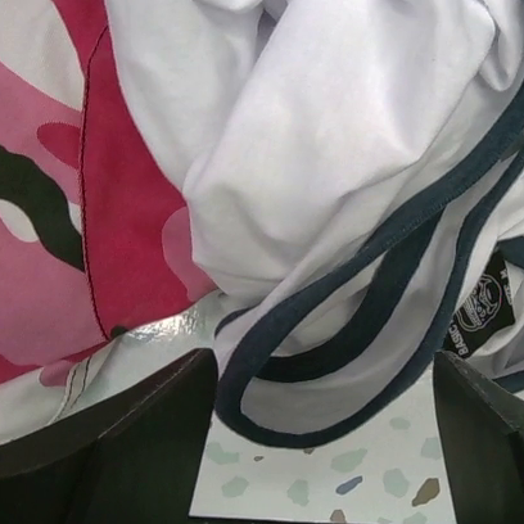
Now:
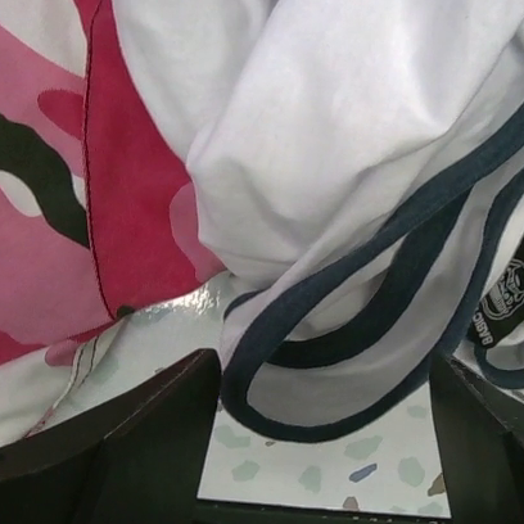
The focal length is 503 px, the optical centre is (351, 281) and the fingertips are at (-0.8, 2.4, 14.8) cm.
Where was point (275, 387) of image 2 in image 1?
[264, 400]
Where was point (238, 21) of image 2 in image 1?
[228, 62]
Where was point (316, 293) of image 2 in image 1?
[304, 307]
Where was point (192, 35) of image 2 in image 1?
[187, 74]
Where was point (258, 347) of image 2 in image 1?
[251, 359]
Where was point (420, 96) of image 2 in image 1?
[395, 128]
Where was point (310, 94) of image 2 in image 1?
[295, 127]
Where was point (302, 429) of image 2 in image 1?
[293, 436]
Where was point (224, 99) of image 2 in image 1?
[217, 132]
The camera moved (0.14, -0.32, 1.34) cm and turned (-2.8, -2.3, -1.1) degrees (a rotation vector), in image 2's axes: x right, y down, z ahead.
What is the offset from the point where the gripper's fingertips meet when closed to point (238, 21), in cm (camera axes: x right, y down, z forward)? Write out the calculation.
Match in image 1: (228, 62)
Lens distortion: small
Corrected for the turn = (228, 62) rotated by (2.8, 2.3, 1.1) degrees = (251, 32)
Shift in x = 251 - 238 = 13 px
Pixels from centre = 251 - 351 = -100 px
Depth = (focal length * move right - pixels from centre * move ahead) / shift = (503 * 0.14 - (-100) * 1.34) / 13 = (70.42 - (-134)) / 13 = 204.42 / 13 = 15.7 cm
Right of the camera = (x - centre x) * depth / focal length = (238 - 351) * 15.7 / 503 = -3.5 cm
Down from the camera = (y - centre y) * depth / focal length = (21 - 281) * 15.7 / 503 = -8.1 cm
Offset = (right, down, depth) - fingertips = (-3.5, -8.1, 15.7) - (-0.8, 2.4, 14.8) = (-2.7, -10.5, 0.9) cm
Is that point where the fingertips would close? no
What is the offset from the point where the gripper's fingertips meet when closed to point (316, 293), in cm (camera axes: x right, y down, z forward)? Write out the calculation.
Match in image 1: (304, 307)
Lens distortion: small
Corrected for the turn = (304, 307) rotated by (2.8, 2.3, 1.1) degrees = (324, 282)
Shift in y = 282 - 293 = -11 px
Pixels from centre = 282 - 281 = 1 px
Depth = (focal length * move down - pixels from centre * move ahead) / shift = (503 * (-0.32) - 1 * 1.34) / (-11) = (-160.96 - 1.34) / (-11) = -162.3 / (-11) = 14.8 cm
Right of the camera = (x - centre x) * depth / focal length = (316 - 351) * 14.8 / 503 = -1.0 cm
Down from the camera = (y - centre y) * depth / focal length = (293 - 281) * 14.8 / 503 = 0.4 cm
Offset = (right, down, depth) - fingertips = (-1.0, 0.4, 14.8) - (-0.8, 2.4, 14.8) = (-0.2, -2.0, 0.0) cm
Is that point where the fingertips would close? maybe
